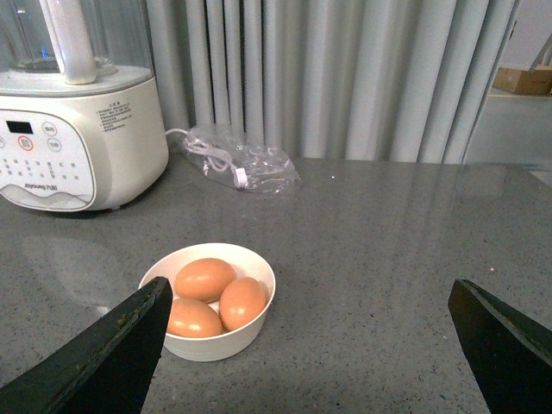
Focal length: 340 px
**Figure out whether the bowl located at column 216, row 344 lies left or right of the hand.**
Left

**Ignoring left-right and up-down, how far ahead of the fingers along the approach axis is the bowl located at column 216, row 344? (in centimetres) Roughly is fine.**
10 cm

**In the eye-in-hand camera, how far vertically is the bowl located at column 216, row 344 from the gripper's approach line? (in centimetres) Roughly is fine.**
Down: 15 cm

